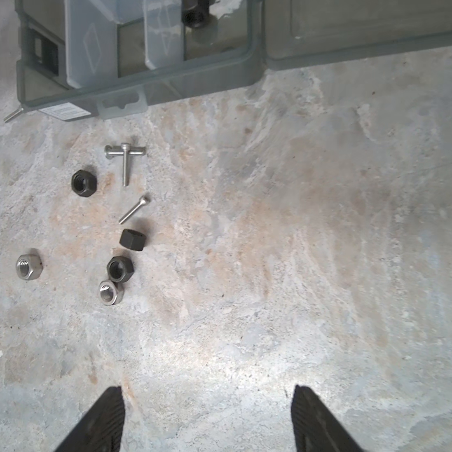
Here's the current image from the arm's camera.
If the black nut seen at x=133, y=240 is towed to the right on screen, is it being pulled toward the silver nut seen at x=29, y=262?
no
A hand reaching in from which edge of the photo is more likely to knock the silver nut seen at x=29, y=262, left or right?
left
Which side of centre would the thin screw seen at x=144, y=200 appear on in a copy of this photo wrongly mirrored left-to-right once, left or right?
right
